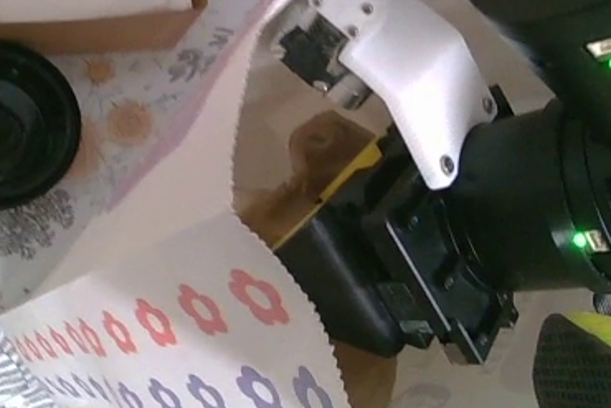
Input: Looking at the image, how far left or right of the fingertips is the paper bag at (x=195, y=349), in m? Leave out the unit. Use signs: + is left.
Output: +0.011
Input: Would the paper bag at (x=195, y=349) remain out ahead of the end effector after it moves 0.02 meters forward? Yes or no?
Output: Yes
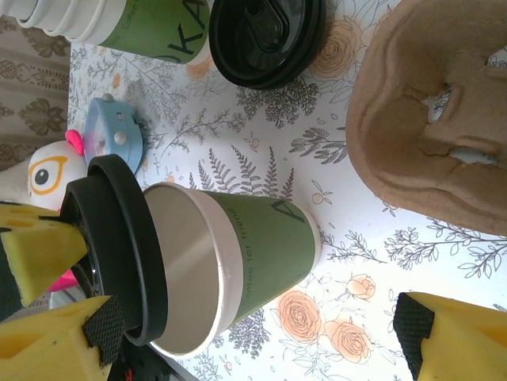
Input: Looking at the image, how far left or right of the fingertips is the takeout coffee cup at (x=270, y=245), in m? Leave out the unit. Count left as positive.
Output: -0.007
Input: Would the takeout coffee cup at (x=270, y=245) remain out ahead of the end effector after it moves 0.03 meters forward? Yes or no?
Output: Yes
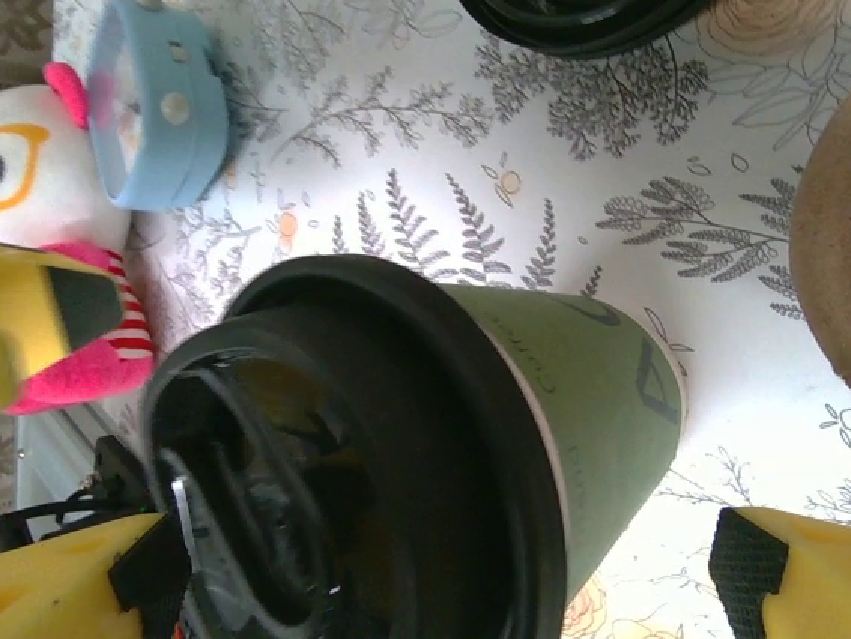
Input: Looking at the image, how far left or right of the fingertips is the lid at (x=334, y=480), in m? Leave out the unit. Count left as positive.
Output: +0.017
